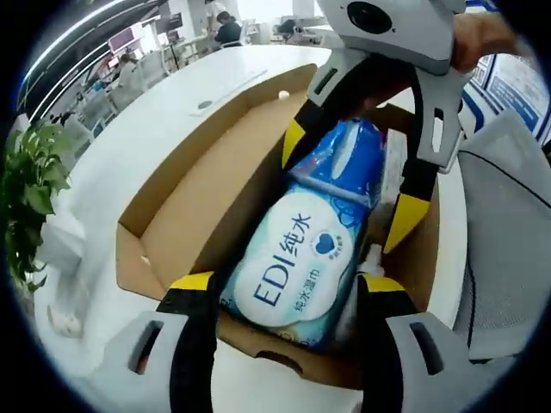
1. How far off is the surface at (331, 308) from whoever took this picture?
11.4 centimeters
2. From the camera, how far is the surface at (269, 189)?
16.5 centimeters
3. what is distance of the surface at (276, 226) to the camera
14.0 centimeters
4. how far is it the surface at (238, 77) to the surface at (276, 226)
52.3 centimeters
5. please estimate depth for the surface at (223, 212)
12.1 centimeters
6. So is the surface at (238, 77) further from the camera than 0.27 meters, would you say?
yep
